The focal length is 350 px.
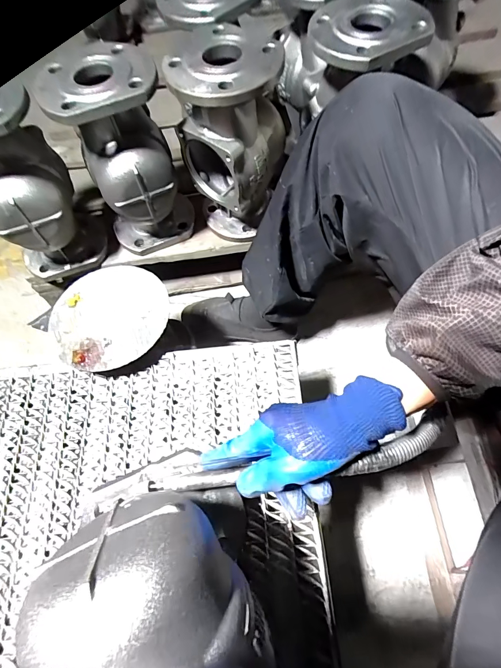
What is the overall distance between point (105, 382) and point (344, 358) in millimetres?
440

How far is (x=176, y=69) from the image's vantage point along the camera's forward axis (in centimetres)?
44.8

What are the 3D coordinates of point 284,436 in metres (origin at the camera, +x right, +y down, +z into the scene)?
(0.029, 0.086, 0.297)

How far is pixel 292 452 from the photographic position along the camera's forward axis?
288 mm

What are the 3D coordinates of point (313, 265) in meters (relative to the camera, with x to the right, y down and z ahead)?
(0.086, -0.094, 0.483)

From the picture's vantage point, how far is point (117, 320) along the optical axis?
48.6 cm

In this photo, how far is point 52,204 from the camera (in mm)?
513

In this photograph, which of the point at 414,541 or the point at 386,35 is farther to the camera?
the point at 414,541

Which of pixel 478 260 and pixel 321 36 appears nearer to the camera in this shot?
pixel 478 260

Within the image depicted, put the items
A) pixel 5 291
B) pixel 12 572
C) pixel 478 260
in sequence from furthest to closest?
pixel 5 291, pixel 12 572, pixel 478 260

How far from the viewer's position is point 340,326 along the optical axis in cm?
73.1

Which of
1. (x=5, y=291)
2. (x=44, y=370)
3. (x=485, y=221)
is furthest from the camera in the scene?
(x=5, y=291)

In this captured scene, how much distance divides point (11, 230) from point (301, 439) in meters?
0.50

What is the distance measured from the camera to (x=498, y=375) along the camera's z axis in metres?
0.28

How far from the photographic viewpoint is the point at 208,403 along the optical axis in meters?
0.47

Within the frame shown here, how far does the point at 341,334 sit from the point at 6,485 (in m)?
0.60

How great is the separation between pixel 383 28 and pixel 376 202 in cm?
29.4

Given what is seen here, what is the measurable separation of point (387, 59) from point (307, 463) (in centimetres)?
49.4

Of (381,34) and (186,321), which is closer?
(381,34)

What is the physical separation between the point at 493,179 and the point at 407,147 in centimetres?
8.1

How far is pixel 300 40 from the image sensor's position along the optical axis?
596 mm

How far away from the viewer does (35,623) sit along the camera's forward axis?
0.601 feet

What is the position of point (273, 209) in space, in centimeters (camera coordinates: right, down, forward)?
(3.5, -18.7, 53.0)
